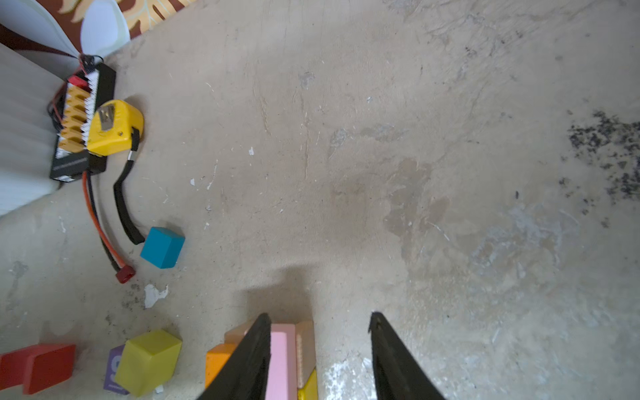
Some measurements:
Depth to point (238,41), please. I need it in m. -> 0.257 m
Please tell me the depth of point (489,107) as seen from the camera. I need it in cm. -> 17.2 cm
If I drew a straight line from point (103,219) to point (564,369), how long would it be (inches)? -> 16.6 in
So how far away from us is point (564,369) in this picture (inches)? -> 5.3 in
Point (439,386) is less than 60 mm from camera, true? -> no
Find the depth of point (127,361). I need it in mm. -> 180 mm
